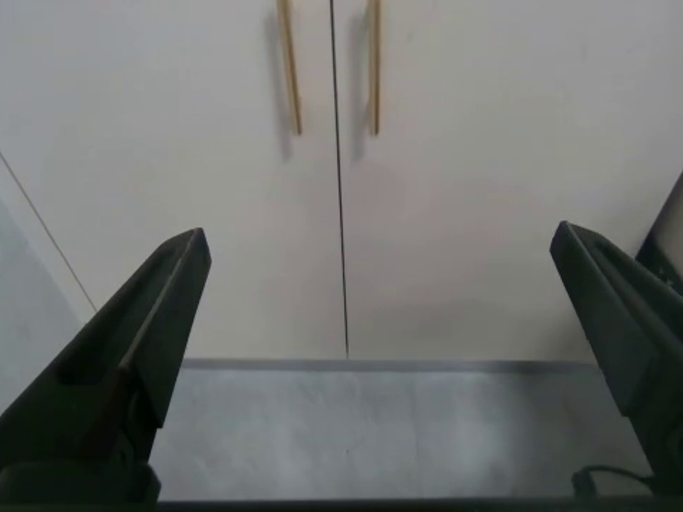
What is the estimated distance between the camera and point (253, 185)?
21.30 inches

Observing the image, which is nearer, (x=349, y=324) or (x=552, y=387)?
(x=349, y=324)

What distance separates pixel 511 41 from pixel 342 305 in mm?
408

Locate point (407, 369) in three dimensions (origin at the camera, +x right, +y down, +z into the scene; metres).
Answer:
(0.126, 0.217, 0.885)

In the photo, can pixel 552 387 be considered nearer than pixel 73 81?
No

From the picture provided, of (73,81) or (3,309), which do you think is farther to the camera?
(3,309)

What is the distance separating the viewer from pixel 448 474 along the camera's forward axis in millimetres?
747

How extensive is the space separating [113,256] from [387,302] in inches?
15.30

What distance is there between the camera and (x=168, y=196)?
0.557 meters

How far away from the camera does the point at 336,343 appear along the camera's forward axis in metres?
0.752

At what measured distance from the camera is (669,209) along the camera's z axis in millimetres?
576

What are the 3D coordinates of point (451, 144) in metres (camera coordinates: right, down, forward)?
(0.118, -0.121, 0.495)

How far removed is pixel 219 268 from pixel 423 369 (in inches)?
17.93

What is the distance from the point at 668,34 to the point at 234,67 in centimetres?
40.4

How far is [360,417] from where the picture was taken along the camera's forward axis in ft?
2.693

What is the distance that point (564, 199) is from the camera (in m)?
0.542

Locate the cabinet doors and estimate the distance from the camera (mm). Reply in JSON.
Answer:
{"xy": [466, 169], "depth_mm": 517}

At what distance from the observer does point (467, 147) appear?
0.498 m
